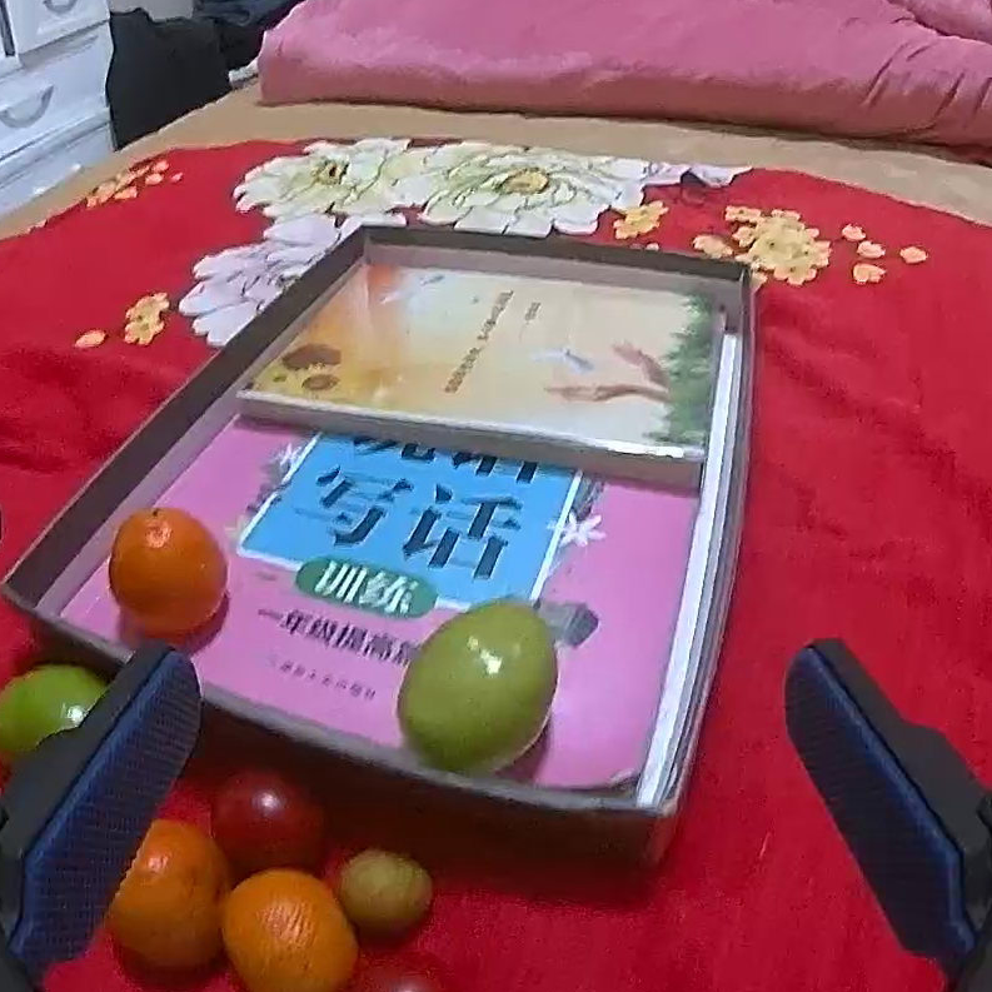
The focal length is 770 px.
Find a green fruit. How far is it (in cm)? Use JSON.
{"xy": [474, 706], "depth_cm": 18.4}
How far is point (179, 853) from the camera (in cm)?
16.3
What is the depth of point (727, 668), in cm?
22.4
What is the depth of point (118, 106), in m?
1.43
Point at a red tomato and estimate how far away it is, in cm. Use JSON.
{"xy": [265, 818], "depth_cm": 17.7}
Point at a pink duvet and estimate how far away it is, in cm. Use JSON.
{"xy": [709, 34], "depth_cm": 68.0}
